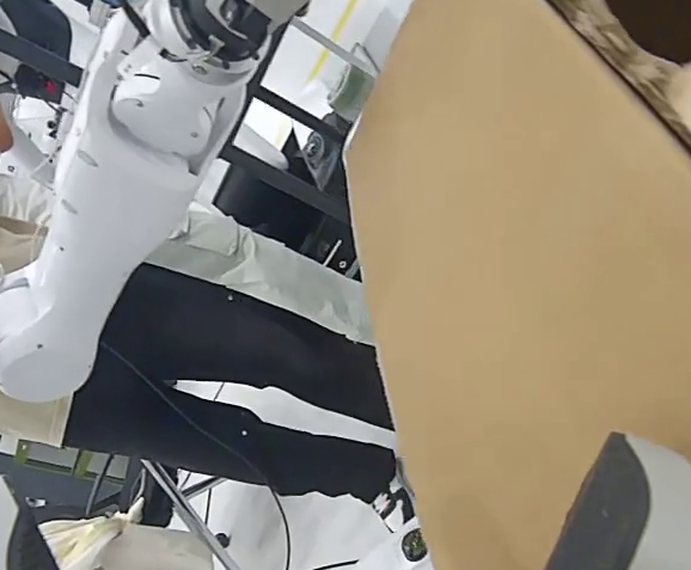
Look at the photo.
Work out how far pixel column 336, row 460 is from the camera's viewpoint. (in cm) roughly 107.8 cm
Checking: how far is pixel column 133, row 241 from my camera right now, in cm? roughly 55.3 cm
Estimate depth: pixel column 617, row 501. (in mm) roughly 79 mm
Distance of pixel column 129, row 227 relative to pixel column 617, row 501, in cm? roughly 52.5 cm
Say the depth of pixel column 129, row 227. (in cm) roughly 54.3 cm
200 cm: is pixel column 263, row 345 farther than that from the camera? no
